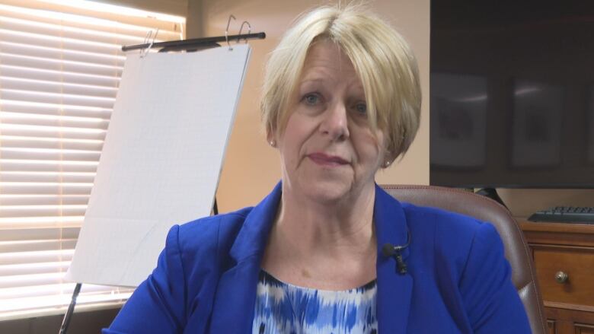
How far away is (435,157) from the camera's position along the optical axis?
1.92 meters

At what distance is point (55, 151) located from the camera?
8.45 ft

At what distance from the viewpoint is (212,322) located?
992mm

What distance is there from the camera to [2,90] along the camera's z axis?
2.48 m

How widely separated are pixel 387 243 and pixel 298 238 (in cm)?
16

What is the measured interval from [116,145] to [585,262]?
1.60 m

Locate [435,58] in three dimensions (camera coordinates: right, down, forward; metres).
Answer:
(0.46, -0.36, 1.93)

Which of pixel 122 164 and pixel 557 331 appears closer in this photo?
pixel 557 331

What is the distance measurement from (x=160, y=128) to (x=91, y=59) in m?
0.80

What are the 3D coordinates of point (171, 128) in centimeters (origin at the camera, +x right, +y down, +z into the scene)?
(-45, -14, 210)

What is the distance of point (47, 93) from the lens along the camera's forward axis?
257cm

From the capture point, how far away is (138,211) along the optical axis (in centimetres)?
203

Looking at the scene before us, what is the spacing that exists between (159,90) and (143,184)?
14.5 inches

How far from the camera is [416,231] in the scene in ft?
3.38

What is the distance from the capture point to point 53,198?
8.42 feet

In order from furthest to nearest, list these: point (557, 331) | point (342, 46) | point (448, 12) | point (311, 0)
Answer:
point (311, 0)
point (448, 12)
point (557, 331)
point (342, 46)

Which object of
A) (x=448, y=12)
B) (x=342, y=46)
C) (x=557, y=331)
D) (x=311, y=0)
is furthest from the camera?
(x=311, y=0)

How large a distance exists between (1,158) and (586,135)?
2.23 meters

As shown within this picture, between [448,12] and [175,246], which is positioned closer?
[175,246]

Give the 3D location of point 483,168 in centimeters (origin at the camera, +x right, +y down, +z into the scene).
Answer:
(58, 0, 181)

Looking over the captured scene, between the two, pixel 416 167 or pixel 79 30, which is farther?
pixel 79 30

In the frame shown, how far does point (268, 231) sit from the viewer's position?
108cm

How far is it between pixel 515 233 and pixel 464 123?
32.0 inches
